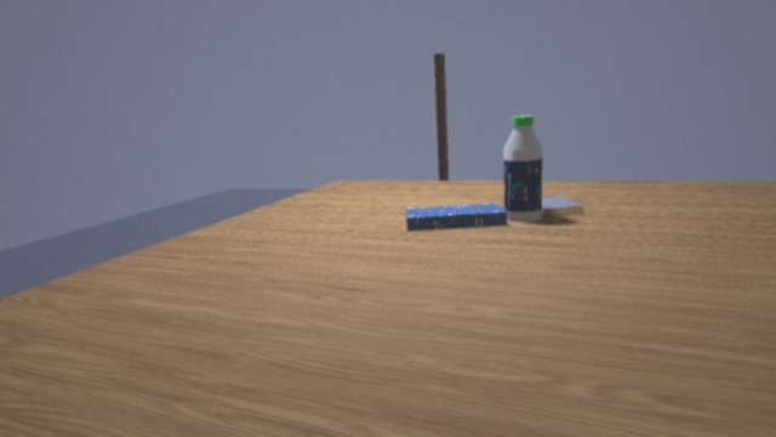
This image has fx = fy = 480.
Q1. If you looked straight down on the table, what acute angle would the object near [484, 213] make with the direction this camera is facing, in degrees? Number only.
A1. 88

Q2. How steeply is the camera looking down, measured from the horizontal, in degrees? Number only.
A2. 13

